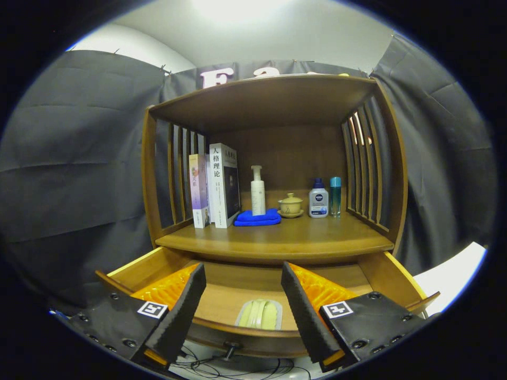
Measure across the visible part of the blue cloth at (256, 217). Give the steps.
Real size ≈ 12.6 cm
Edge pixels: (237, 218), (280, 216)
Apparent size = √((280 - 237)² + (218 - 216)²) = 43 px
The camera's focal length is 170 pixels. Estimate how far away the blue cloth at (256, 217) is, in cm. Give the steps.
Depth = focal length · real size / apparent size = 170 · 12.6 / 43 = 49.8 cm
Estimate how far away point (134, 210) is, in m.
0.840
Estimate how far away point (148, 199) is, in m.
0.375
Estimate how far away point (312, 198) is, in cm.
51.5
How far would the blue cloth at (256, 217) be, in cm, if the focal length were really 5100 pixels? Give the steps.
Depth = focal length · real size / apparent size = 5100 · 12.6 / 43 = 1494.4 cm
